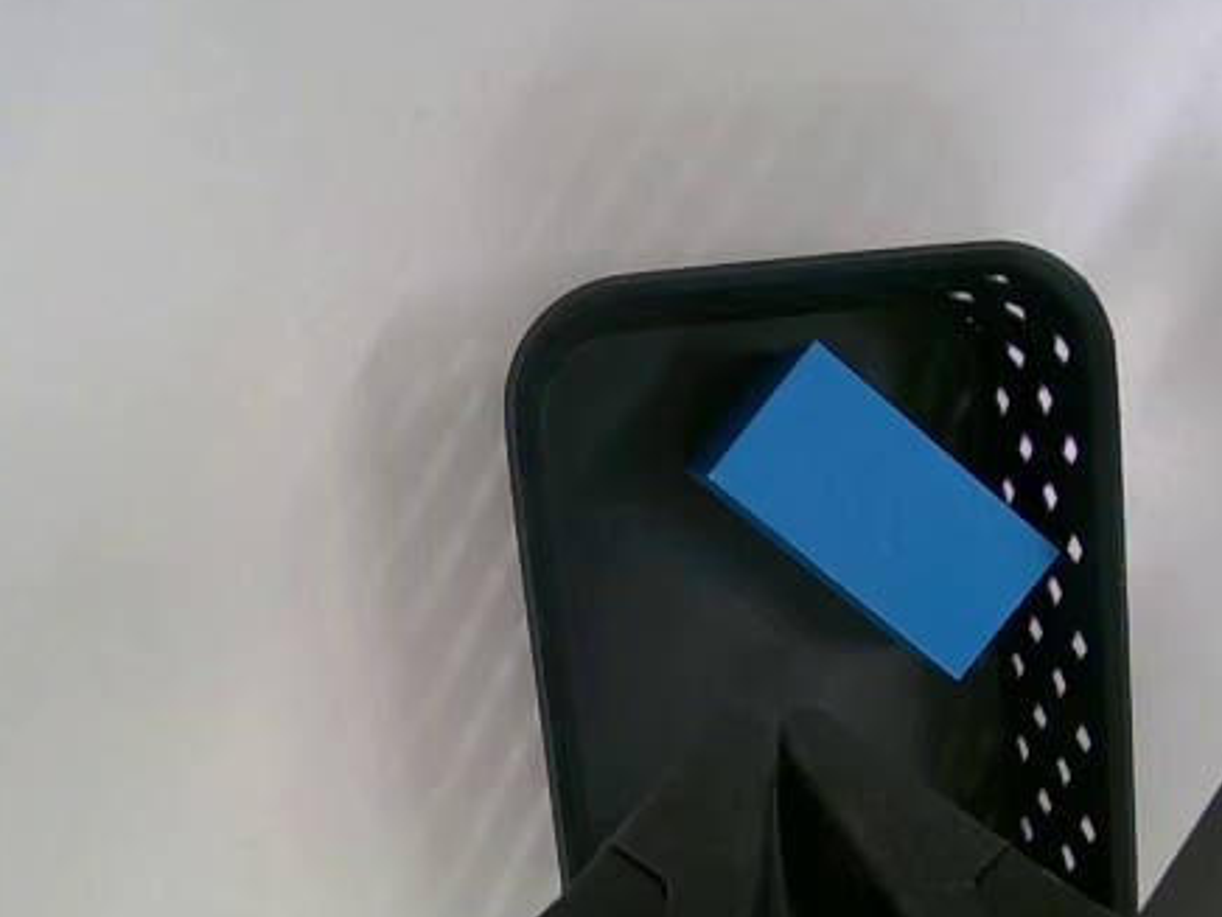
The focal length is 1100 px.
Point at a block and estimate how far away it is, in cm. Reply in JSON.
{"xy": [875, 508], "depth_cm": 25.3}
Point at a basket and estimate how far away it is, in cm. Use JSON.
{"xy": [539, 623], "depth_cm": 24.4}
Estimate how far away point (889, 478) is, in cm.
25.2
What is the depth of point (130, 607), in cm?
27.1
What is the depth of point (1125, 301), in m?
0.310
